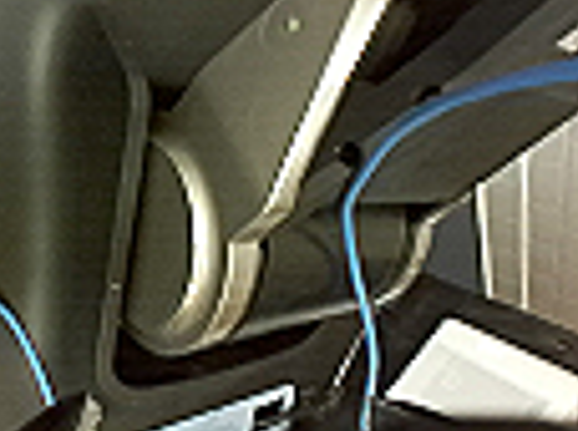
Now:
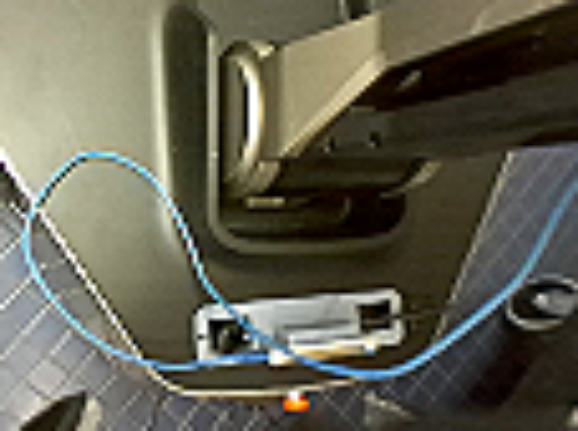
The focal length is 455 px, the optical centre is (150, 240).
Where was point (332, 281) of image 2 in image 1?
[232, 390]
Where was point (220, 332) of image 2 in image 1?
out of view
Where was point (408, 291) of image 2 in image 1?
[302, 380]
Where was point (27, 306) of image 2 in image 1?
out of view
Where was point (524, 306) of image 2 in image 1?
hidden
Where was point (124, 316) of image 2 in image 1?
out of view
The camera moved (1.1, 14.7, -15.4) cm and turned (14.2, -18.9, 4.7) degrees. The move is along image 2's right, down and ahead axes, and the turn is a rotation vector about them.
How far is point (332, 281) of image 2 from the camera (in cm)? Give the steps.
Same point in image 1: (232, 390)
Lens distortion: small
Corrected for the turn = (232, 390) rotated by (-14.2, 18.9, -4.7) degrees = (451, 547)
Parallax in y = 547 - 281 = 266 px
Pixels from centre = 547 - 240 = 307 px
Depth = (focal length * move down - pixels from centre * move ahead) / parallax = (455 * 14.7 - 307 * (-15.4)) / 266 = (6688.5 - (-4727.8)) / 266 = 11416.3 / 266 = 42.9 cm
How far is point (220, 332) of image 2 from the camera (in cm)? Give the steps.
Same point in image 1: out of view, so can't triangulate
Depth by eye ≈ 40.3 cm
